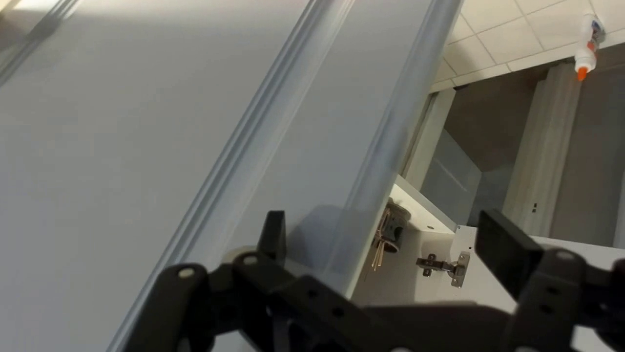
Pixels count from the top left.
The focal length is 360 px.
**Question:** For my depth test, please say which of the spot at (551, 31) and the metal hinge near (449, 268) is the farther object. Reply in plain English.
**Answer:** The spot at (551, 31) is deeper.

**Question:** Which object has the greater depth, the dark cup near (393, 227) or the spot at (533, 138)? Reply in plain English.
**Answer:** Probably the spot at (533, 138).

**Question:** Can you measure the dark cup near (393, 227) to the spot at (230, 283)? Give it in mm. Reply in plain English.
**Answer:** Somewhere around 591 millimeters.

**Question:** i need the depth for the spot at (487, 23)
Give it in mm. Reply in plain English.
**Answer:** About 820 millimeters from the camera.

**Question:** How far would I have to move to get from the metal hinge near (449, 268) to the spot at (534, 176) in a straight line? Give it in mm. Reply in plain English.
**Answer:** Roughly 1214 millimeters.

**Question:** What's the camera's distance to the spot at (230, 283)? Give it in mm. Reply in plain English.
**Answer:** It's 112 millimeters away.

